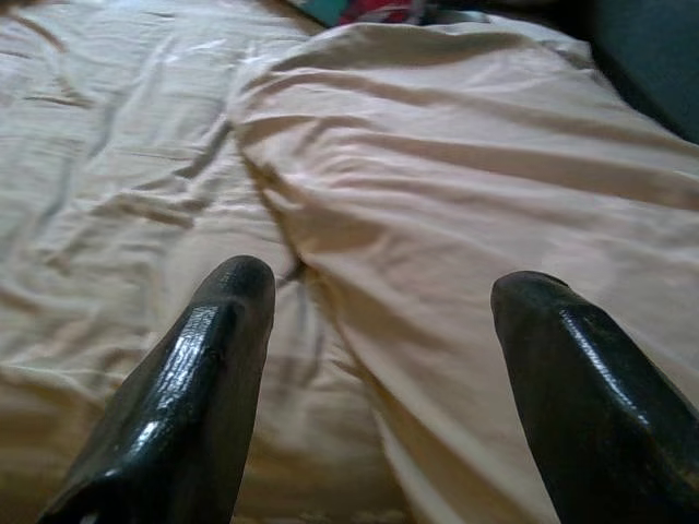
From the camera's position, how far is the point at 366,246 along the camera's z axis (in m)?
0.34

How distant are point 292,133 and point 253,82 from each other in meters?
0.12

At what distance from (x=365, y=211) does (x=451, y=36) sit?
0.32m

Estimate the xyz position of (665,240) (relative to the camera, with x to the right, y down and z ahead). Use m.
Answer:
(0.224, -0.015, 0.311)

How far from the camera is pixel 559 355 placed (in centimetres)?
7.3

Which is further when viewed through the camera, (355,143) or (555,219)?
(355,143)

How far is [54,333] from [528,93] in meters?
0.50

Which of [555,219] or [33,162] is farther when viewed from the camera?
[33,162]

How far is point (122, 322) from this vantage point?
370 millimetres

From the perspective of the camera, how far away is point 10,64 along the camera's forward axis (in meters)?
0.66

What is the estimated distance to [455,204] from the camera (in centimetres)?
34.3

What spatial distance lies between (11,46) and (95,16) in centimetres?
16.0

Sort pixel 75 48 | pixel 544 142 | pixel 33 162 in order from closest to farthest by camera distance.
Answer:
pixel 544 142 → pixel 33 162 → pixel 75 48

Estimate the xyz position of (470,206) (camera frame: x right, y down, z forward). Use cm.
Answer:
(9.1, -4.2, 34.0)

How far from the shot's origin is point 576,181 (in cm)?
35.4

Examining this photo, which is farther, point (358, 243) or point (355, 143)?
point (355, 143)

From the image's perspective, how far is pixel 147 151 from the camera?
21.48 inches

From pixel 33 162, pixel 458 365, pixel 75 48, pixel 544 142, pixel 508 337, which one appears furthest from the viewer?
pixel 75 48

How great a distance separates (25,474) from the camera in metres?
0.32

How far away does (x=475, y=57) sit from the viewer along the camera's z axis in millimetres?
525

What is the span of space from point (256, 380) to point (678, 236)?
34.1 cm

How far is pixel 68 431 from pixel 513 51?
588 millimetres

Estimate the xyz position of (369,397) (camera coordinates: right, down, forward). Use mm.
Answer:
(14, 105, 340)
